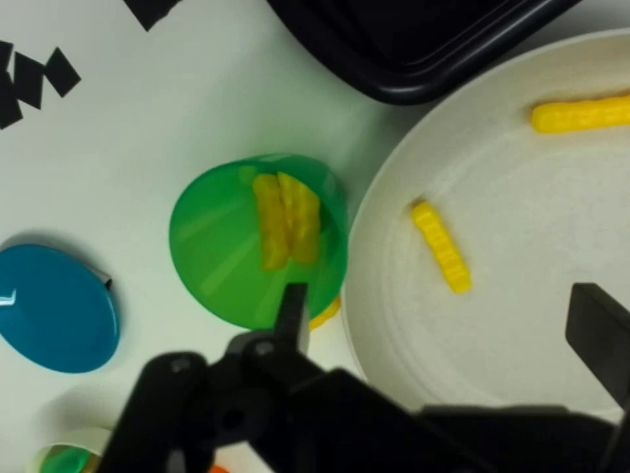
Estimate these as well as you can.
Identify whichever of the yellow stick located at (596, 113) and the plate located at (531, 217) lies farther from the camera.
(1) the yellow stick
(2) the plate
(2)
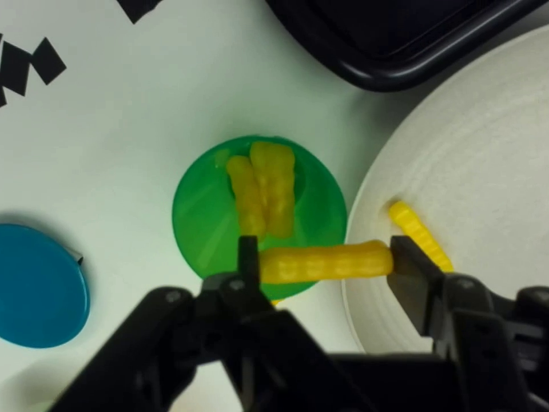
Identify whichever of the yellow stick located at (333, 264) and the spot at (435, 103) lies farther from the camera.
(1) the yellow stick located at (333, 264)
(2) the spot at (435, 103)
(2)
